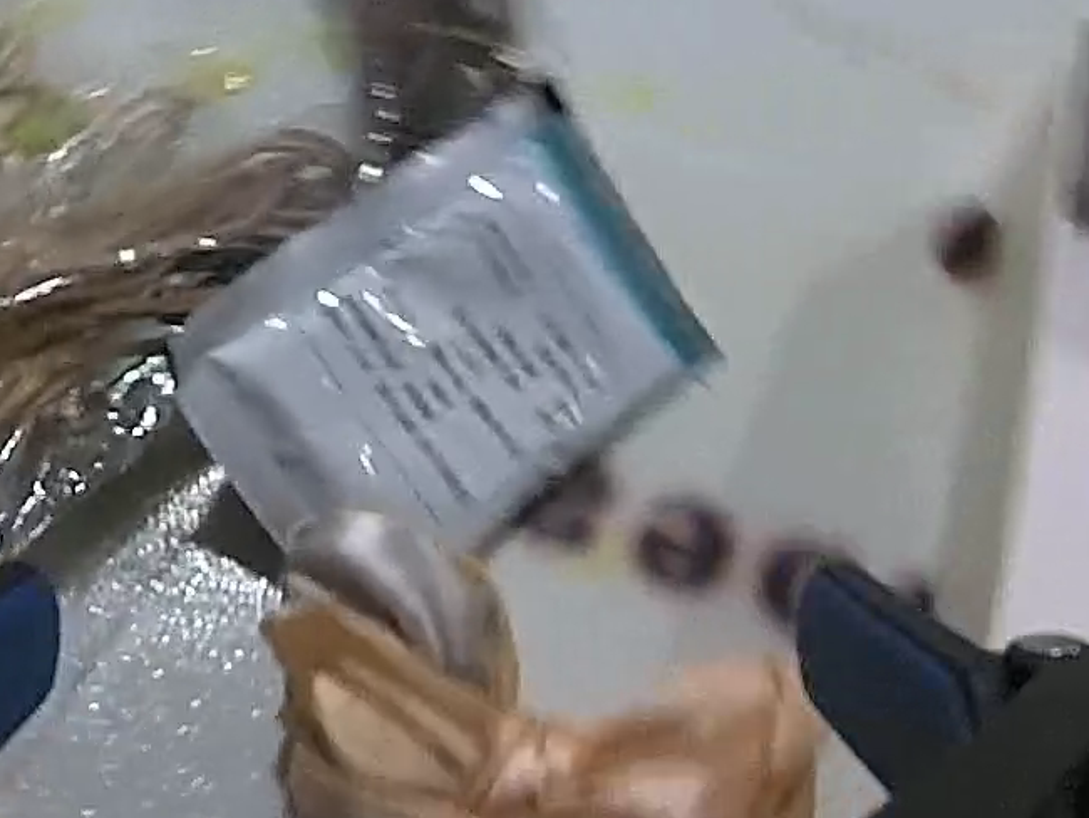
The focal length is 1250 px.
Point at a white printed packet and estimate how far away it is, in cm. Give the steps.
Position in the image: (434, 351)
Endpoints: (337, 213), (537, 492)
Apparent size = sqrt((537 - 337)**2 + (492 - 213)**2) = 343 px
Actual size ~ 6.5 cm
Depth = focal length * actual size / apparent size = 1250 * 6.5 / 343 = 23.7 cm
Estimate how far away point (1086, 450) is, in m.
0.257
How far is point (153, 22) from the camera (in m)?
0.306
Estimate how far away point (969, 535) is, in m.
0.229
